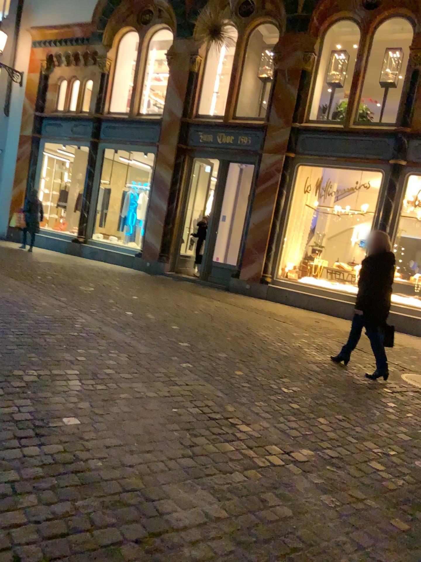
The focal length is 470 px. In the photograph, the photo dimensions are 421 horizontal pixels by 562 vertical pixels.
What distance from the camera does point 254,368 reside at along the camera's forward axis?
4641mm

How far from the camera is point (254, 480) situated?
2510 mm

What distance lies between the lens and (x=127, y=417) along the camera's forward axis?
301cm

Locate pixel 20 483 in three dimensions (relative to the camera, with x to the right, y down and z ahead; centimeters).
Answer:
(-85, 93, 208)

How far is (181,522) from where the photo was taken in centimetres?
204

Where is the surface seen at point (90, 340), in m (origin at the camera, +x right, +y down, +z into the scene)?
(-1.17, 0.64, 4.54)

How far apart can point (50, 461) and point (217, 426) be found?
3.92 feet

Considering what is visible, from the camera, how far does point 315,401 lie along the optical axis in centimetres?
399

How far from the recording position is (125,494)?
2158 millimetres

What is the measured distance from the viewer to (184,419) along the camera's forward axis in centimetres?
316

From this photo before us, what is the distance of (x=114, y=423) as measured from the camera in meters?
2.87

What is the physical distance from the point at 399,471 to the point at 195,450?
1.33 meters

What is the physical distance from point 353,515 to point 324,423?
119 cm

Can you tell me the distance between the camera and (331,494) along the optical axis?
254 centimetres

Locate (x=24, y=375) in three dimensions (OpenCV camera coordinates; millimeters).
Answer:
(-1331, 720, 3340)
